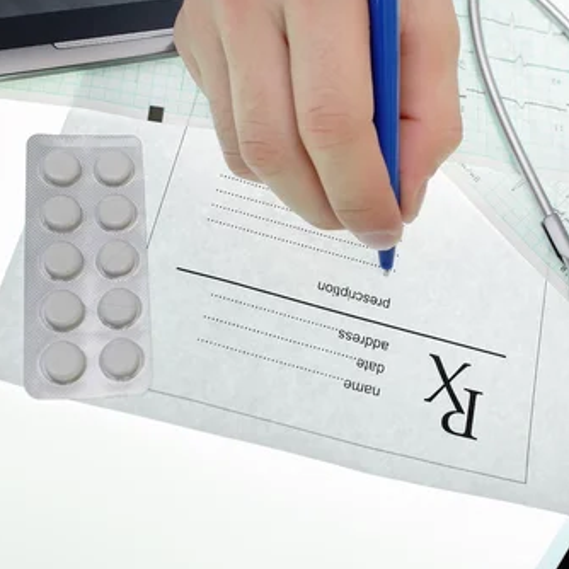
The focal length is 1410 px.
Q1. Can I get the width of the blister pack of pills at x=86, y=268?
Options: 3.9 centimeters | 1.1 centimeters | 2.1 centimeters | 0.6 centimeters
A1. 3.9 centimeters

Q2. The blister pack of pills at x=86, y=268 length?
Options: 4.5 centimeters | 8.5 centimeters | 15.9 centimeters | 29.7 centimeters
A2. 8.5 centimeters

